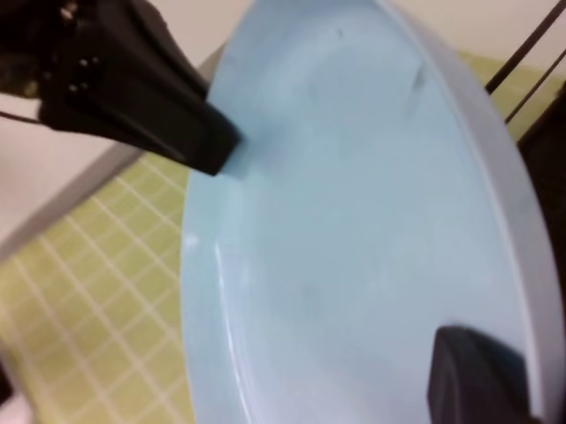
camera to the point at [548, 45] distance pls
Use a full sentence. In camera coordinates, the point at [548, 45] has a depth of 550 millimetres.
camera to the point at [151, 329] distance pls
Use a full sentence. In camera coordinates, the point at [151, 329] has a depth of 541 millimetres.
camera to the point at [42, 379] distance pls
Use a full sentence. In camera coordinates, the point at [42, 379] has a depth of 549 millimetres.
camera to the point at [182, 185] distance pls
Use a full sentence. In camera coordinates, the point at [182, 185] has a depth of 656 millimetres.
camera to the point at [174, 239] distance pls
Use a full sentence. In camera coordinates, the point at [174, 239] has a depth of 606 millimetres.
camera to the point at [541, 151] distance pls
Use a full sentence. In camera coordinates, the point at [541, 151] has a depth of 504 millimetres.
